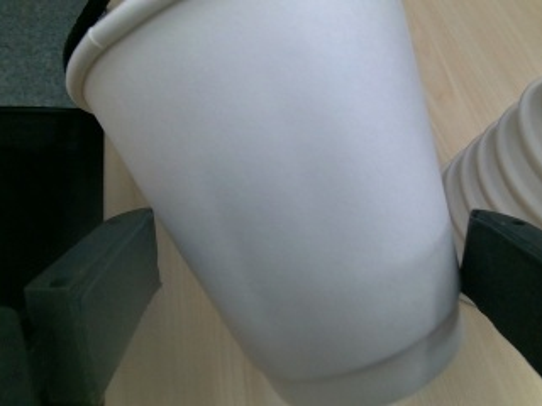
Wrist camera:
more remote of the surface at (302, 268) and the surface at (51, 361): surface at (302, 268)
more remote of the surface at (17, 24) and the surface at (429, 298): surface at (17, 24)
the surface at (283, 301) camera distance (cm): 9
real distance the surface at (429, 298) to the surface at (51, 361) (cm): 8
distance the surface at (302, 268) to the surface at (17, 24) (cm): 129
